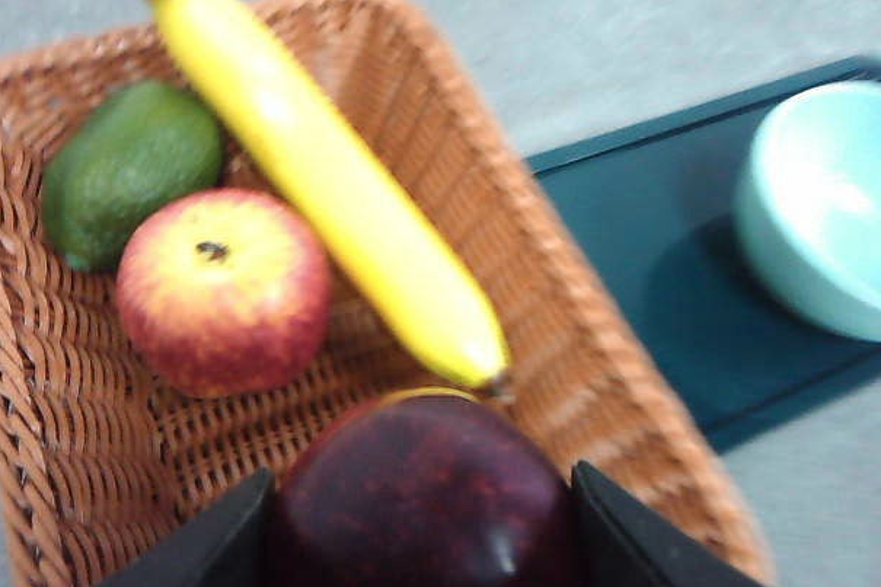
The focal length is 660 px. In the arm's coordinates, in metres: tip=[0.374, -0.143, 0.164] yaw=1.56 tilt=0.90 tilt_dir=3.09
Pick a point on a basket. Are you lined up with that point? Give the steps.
Basket: at (109, 459)
Where the gripper would land if lowered straight down: (431, 484)
Offset right in the picture ≈ -0.100 m
Offset up in the picture ≈ 0.037 m
Picture right, in the arm's axes = (cos(yaw), sin(yaw)) = (cos(1.56), sin(1.56)) = (0.011, 1.000)
Picture up, in the arm's axes = (-sin(yaw), cos(yaw)) = (-1.000, 0.011)
Move = offset right × picture right + offset up × picture up = -0.100 × (0.011, 1.000) + 0.037 × (-1.000, 0.011) = (-0.038, -0.100) m
Target = tip + move = (0.374, -0.143) + (-0.038, -0.100) = (0.336, -0.243) m
Length of the move = √((-0.038)² + (-0.100)²) = 0.107 m
Lined up (within 0.02 m)? 0.107 ≥ 0.02, so no
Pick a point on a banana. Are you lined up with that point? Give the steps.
Banana: at (404, 267)
Where the gripper would land if lowered straight down: (431, 484)
Offset right in the picture ≈ -0.006 m
Offset up in the picture ≈ 0.104 m
Picture right, in the arm's axes = (cos(yaw), sin(yaw)) = (cos(1.56), sin(1.56)) = (0.011, 1.000)
Picture up, in the arm's axes = (-sin(yaw), cos(yaw)) = (-1.000, 0.011)
Move = offset right × picture right + offset up × picture up = -0.006 × (0.011, 1.000) + 0.104 × (-1.000, 0.011) = (-0.104, -0.005) m
Target = tip + move = (0.374, -0.143) + (-0.104, -0.005) = (0.270, -0.148) m
Length of the move = √((-0.104)² + (-0.005)²) = 0.104 m
Lined up (within 0.02 m)? 0.104 ≥ 0.02, so no
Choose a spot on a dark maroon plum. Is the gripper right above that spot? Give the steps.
Dark maroon plum: at (423, 536)
Where the gripper would land if lowered straight down: (431, 484)
Offset right in the picture ≈ -0.003 m
Offset up in the picture ≈ -0.014 m
Picture right, in the arm's axes = (cos(yaw), sin(yaw)) = (cos(1.56), sin(1.56)) = (0.011, 1.000)
Picture up, in the arm's axes = (-sin(yaw), cos(yaw)) = (-1.000, 0.011)
Move = offset right × picture right + offset up × picture up = -0.003 × (0.011, 1.000) + (-0.014) × (-1.000, 0.011) = (0.014, -0.003) m
Target = tip + move = (0.374, -0.143) + (0.014, -0.003) = (0.388, -0.146) m
Length of the move = √(0.014² + (-0.003)²) = 0.014 m
Lined up (within 0.02 m)? 0.014 < 0.02, so yes
